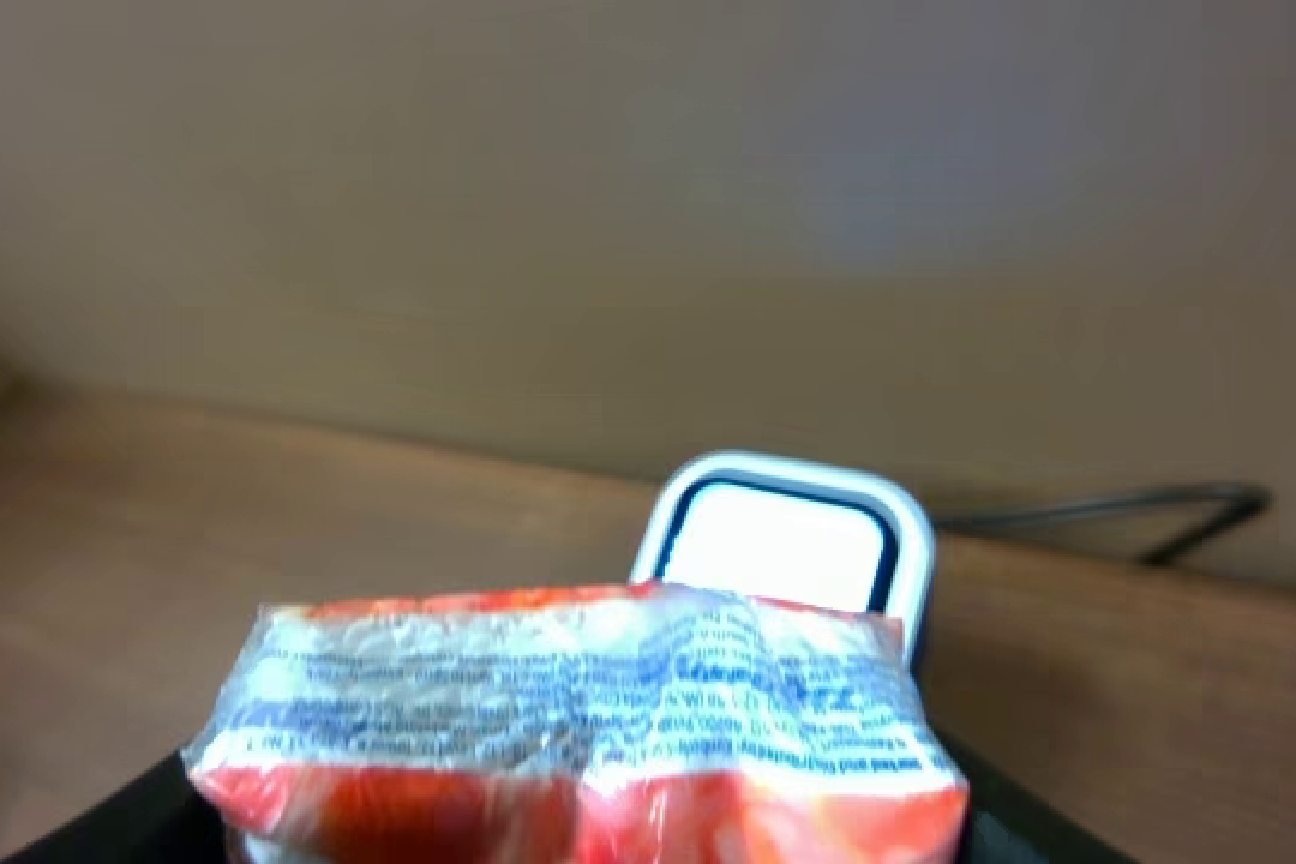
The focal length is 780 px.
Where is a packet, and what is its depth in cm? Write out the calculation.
Location: (654, 721)
Opposite edges: (210, 723), (925, 723)
Span in the image = 925 − 210 = 715 px
Real span ≈ 6.1 cm
Distance = focal length × real span / span in the image = 780 × 6.1 / 715 = 6.7 cm
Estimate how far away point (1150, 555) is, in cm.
28.7
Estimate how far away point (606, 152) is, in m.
0.27
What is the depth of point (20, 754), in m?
0.40
